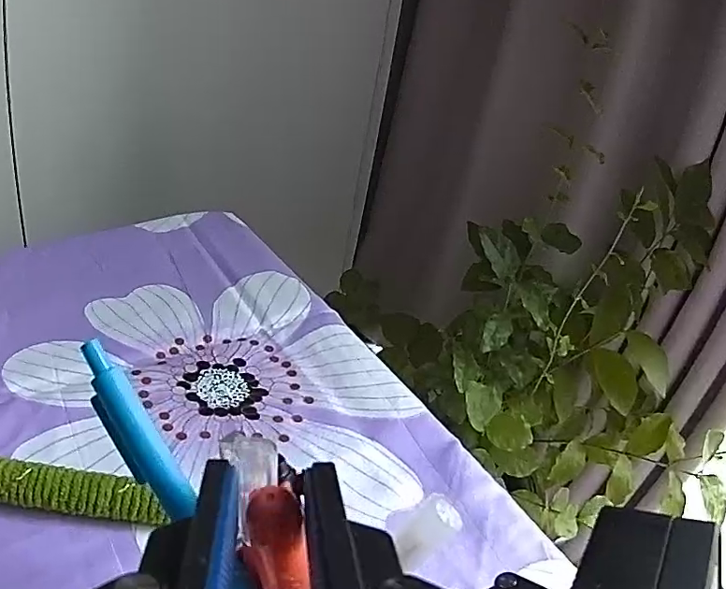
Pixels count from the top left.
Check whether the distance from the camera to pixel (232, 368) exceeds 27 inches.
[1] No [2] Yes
1
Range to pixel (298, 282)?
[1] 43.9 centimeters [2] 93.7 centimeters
1
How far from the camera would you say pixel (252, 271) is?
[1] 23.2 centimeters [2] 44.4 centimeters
2
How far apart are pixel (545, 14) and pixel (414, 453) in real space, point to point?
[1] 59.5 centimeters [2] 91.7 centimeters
1
